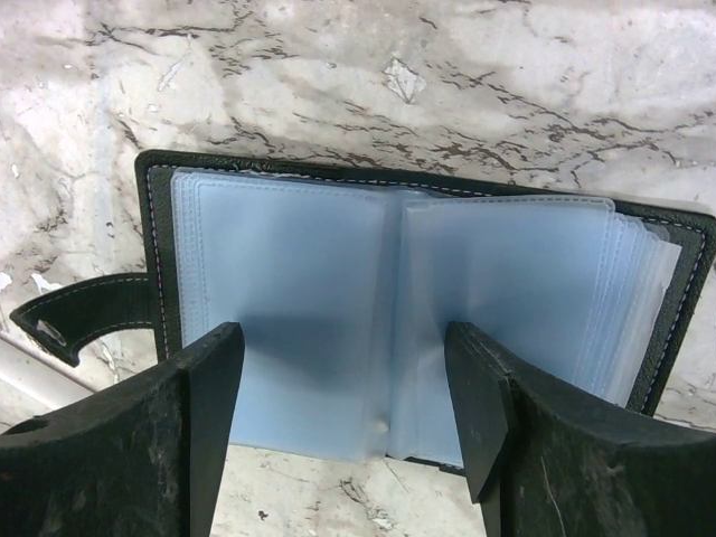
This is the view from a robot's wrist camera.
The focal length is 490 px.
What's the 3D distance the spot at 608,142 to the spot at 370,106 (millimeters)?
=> about 63 mm
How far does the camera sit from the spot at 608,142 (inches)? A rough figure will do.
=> about 5 in
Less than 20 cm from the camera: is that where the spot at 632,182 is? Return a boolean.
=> true
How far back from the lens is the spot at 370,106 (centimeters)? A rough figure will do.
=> about 14 cm
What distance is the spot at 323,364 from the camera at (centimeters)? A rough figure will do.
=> about 16 cm
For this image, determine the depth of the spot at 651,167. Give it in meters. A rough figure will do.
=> about 0.12 m
